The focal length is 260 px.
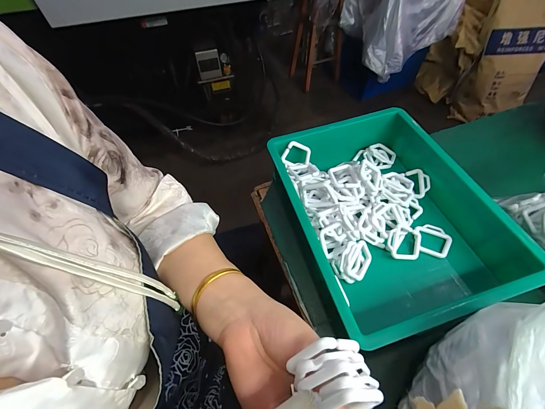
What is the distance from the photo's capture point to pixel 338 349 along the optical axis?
0.619 feet

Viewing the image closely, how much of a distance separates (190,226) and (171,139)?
1.400 m

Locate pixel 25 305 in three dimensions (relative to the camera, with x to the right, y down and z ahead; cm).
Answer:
(-14.5, 5.9, 15.1)

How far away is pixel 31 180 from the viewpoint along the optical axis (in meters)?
0.160

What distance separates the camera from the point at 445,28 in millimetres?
1653

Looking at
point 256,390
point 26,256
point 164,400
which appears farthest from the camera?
point 164,400

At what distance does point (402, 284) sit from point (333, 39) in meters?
2.157

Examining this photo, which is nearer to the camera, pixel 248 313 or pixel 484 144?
pixel 248 313

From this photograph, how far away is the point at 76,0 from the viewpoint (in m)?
0.993

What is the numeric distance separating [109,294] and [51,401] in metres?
0.060

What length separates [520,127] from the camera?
55.9cm

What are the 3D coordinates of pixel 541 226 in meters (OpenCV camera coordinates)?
(0.396, 0.033, 0.378)

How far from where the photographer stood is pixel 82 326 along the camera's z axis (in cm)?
15.6

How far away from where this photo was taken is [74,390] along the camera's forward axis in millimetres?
150

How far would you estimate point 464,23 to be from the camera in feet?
5.450

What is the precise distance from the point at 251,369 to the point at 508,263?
37.3cm

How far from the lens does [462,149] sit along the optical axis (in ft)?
1.814

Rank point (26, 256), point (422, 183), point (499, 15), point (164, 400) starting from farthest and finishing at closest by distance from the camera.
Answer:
point (499, 15) → point (422, 183) → point (164, 400) → point (26, 256)

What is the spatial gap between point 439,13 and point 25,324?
2.234 m

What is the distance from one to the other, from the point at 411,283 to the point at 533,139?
44.7cm

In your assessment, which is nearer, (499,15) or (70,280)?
(70,280)

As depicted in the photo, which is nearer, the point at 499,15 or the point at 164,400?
the point at 164,400

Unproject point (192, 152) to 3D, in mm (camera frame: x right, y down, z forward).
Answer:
(-491, -320, 1567)
